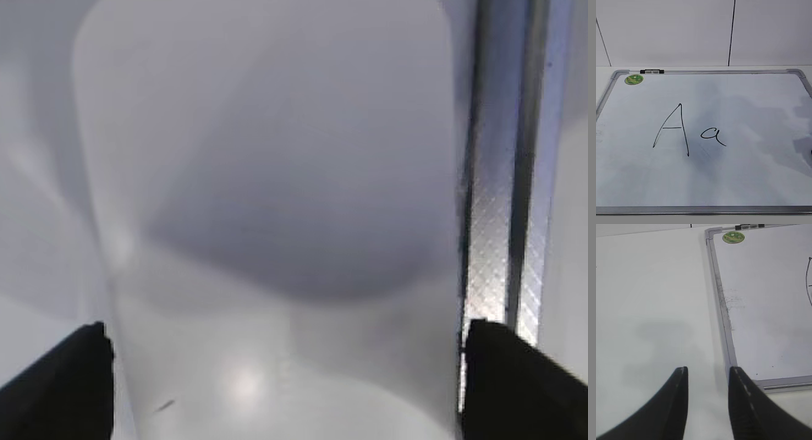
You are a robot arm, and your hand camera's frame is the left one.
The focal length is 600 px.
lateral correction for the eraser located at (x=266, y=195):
0.4cm to the left
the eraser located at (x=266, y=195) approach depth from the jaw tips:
2.7cm
